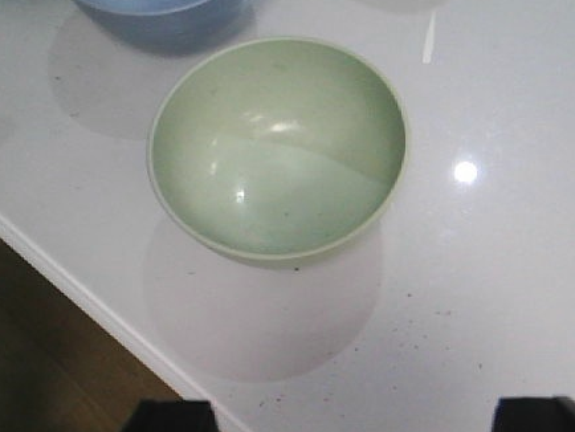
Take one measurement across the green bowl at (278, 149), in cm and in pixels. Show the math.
Actual size ~ 12.8 cm
Edge pixels: (149, 149), (404, 149)
Size in pixels = 404 - 149 = 255 px
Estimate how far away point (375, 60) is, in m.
0.428
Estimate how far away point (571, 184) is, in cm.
38.9
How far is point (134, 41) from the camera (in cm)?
40.4
